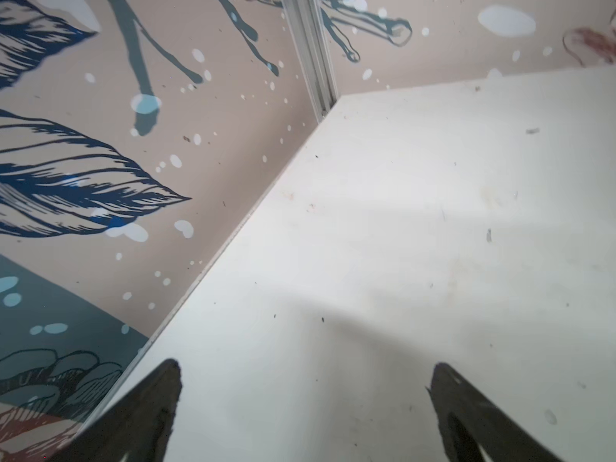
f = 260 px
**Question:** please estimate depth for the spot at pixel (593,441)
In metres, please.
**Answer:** 0.121 metres

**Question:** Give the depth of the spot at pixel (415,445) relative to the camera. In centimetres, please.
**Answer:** 14.0 centimetres

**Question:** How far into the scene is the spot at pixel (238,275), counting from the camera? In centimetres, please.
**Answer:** 26.1 centimetres

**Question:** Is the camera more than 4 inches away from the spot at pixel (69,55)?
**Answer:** yes

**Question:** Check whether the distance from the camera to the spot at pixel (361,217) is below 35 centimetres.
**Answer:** yes

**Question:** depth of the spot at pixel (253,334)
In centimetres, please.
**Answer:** 21.4 centimetres

